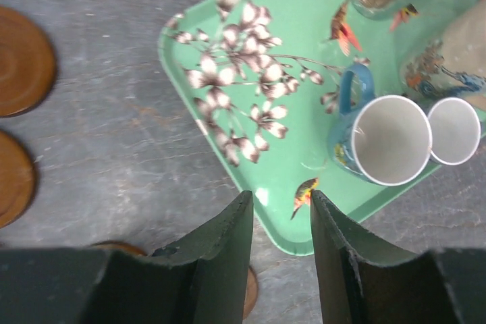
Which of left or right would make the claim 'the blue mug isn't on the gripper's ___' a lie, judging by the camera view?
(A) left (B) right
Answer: (B)
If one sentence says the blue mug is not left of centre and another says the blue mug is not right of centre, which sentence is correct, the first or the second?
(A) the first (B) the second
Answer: (A)
